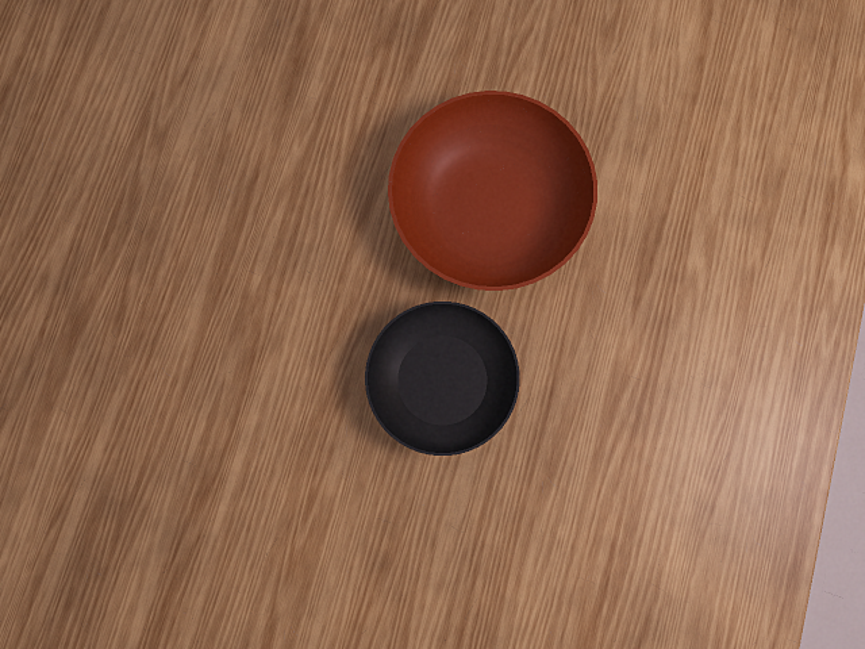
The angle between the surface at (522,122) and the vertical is 39°.
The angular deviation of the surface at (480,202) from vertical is 90°.
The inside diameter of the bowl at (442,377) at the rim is 11 cm.
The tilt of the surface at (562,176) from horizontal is 41°.
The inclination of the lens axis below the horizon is 80°.
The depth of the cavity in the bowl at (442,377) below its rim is 2 cm.
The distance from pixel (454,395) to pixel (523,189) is 17 cm.
